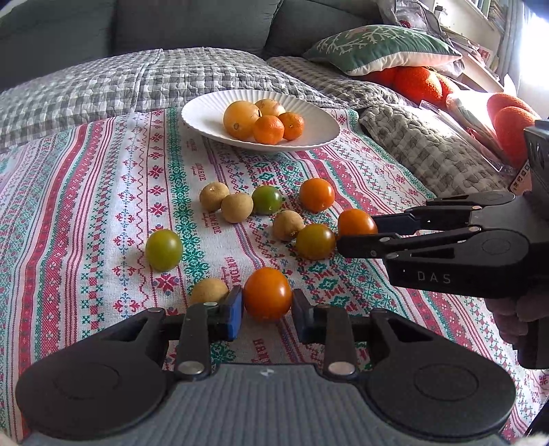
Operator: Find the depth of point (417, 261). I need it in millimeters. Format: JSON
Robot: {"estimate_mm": 114}
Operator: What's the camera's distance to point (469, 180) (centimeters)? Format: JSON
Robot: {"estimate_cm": 27.9}
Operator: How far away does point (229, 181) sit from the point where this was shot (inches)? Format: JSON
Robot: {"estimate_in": 10.1}
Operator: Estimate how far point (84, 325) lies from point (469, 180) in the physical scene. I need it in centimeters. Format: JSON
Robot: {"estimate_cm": 46.1}
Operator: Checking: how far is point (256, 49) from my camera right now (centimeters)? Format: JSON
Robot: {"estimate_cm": 73.0}
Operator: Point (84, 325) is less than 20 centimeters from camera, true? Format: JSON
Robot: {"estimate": true}
